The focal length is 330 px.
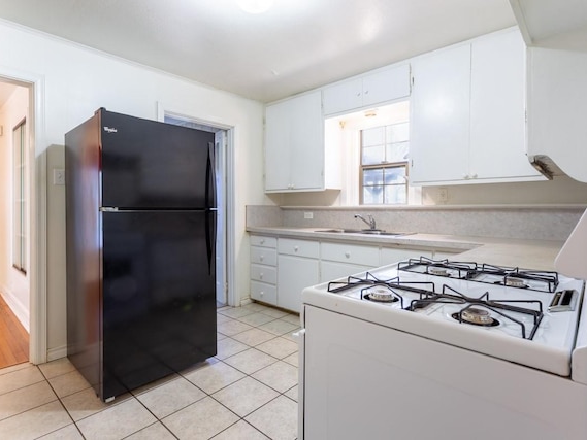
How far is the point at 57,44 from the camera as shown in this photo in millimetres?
2365

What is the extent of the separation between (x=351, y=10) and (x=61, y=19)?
6.32 ft

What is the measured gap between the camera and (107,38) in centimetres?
239

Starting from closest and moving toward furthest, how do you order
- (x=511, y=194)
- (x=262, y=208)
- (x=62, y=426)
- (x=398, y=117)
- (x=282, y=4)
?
1. (x=62, y=426)
2. (x=282, y=4)
3. (x=511, y=194)
4. (x=398, y=117)
5. (x=262, y=208)

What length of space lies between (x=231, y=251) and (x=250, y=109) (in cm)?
167

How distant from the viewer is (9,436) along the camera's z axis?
1.57 meters

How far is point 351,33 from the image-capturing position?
2.39m

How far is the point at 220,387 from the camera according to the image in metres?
2.05

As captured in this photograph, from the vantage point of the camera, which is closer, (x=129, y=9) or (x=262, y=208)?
(x=129, y=9)

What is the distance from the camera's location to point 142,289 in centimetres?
198

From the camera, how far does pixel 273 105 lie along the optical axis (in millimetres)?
3831

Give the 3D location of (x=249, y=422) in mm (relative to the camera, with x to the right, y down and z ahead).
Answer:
(-238, 1075, 1725)

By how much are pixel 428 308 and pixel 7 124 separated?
16.0ft

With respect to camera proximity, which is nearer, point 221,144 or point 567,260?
point 567,260

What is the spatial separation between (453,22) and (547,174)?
3.87 feet

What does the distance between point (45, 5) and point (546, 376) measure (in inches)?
114

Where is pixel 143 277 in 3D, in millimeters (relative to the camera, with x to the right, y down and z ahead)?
(-929, 358, 1988)

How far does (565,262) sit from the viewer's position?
54 cm

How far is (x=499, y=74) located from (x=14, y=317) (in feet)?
15.8

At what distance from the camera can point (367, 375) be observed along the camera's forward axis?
2.60 ft

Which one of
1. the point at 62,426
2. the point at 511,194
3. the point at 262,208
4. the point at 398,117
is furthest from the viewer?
the point at 262,208

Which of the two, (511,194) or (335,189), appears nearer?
(511,194)

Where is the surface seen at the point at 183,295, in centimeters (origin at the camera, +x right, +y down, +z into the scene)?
(-76, 51, 220)
